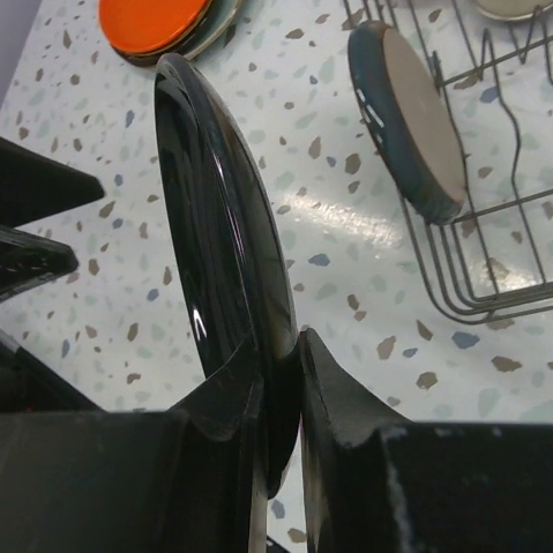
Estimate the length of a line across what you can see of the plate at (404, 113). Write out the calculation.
Real span ≈ 12.8 cm
Edge pixels: (362, 24), (453, 218)
Span in pixels = √((453 − 362)² + (218 − 24)²) = 214 px
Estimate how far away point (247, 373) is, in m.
0.101
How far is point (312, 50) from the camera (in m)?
0.428
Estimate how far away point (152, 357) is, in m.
0.462
